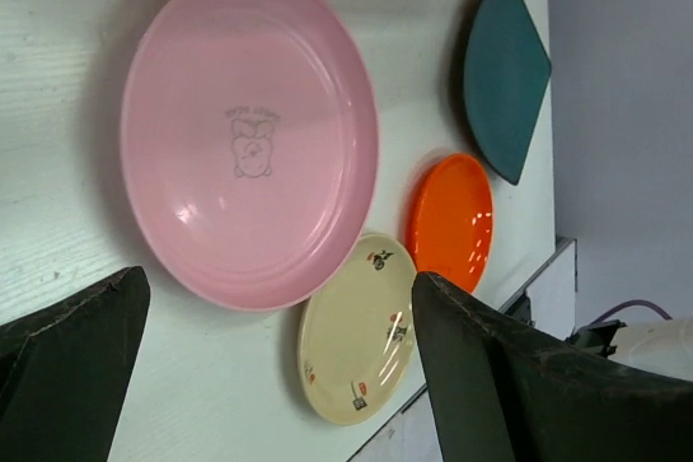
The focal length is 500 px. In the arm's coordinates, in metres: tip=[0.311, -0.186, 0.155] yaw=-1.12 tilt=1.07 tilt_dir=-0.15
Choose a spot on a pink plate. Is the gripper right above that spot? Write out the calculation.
Pink plate: pixel (249, 127)
Spot straight below the gripper: (84, 243)
Error right in the image ~ 0.102 m
Error up in the image ~ 0.065 m
Image right, in the arm's axes = (cos(yaw), sin(yaw)) = (cos(-1.12), sin(-1.12)) = (0.436, -0.900)
Image up, in the arm's axes = (-sin(yaw), cos(yaw)) = (0.900, 0.436)
Move = error right * image right + error up * image up = 0.102 * (0.436, -0.900) + 0.065 * (0.900, 0.436) = (0.103, -0.063) m
Target = tip + move = (0.311, -0.186) + (0.103, -0.063) = (0.414, -0.249) m
Length of the move = sqrt(0.103**2 + (-0.063)**2) = 0.121 m
Lined up (within 0.02 m)? 0.121 >= 0.02, so no
